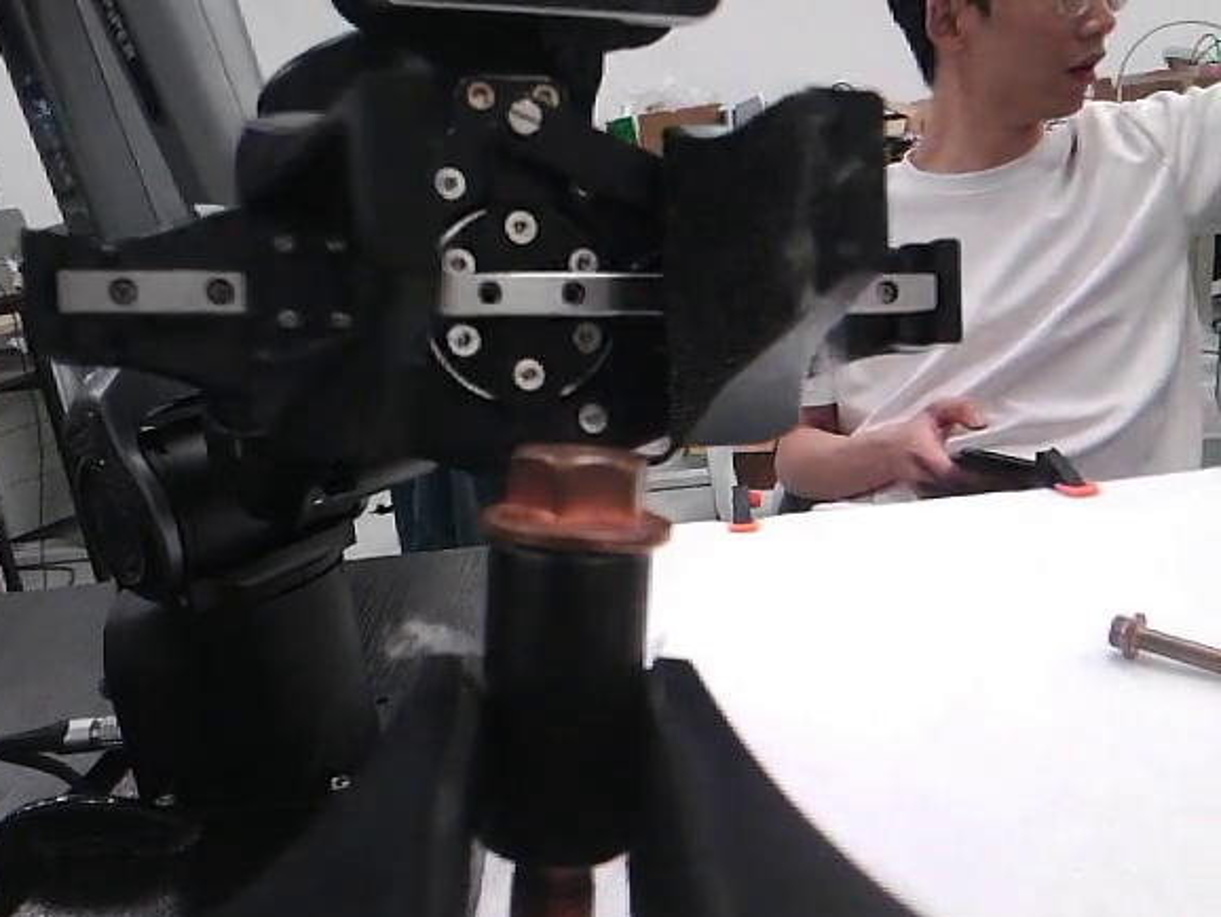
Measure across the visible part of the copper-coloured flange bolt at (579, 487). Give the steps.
Physical size ≈ 1.1 cm
Opposite edges: (575, 550), (583, 447)
Apparent size = √((583 - 575)² + (550 - 447)²) = 103 px
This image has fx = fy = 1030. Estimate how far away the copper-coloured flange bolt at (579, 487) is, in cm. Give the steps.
Distance = focal length × physical size / apparent size = 1030 × 1.1 / 103 = 11.0 cm
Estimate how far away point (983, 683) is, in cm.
44.3
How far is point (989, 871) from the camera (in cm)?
33.4
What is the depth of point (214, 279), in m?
0.178
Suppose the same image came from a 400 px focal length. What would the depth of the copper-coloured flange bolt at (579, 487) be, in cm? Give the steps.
Distance = focal length × physical size / apparent size = 400 × 1.1 / 103 = 4.3 cm
